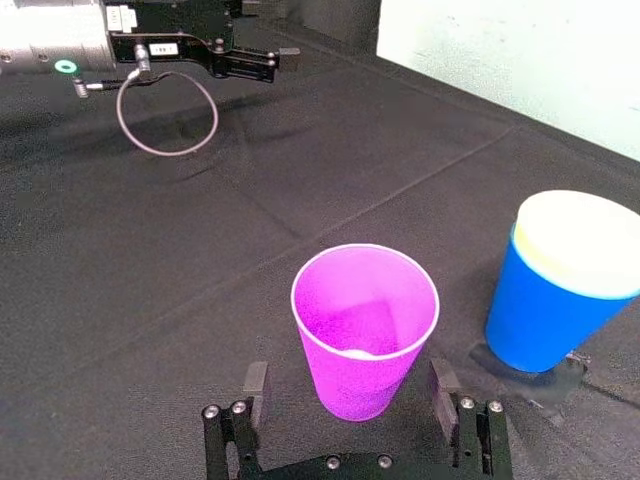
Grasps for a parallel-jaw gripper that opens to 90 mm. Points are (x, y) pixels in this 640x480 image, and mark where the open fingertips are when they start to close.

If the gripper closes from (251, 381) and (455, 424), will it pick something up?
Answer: No

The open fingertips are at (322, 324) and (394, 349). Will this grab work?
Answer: No

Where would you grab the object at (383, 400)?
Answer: [[273, 320], [448, 346]]

